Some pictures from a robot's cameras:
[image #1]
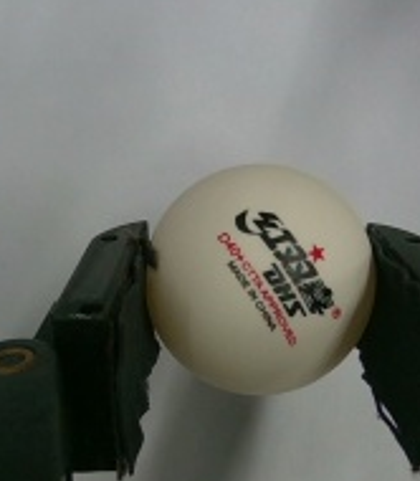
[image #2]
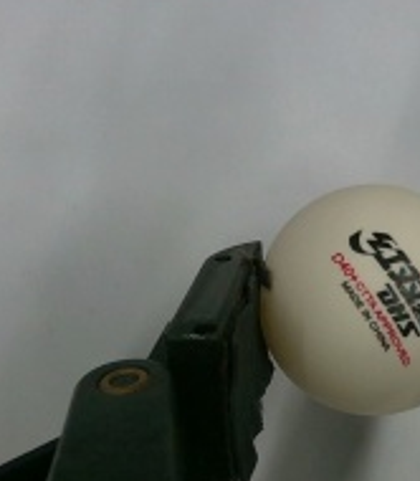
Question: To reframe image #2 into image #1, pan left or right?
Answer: right

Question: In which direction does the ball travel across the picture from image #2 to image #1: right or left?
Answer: left

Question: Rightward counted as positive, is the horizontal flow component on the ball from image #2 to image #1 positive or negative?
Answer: negative

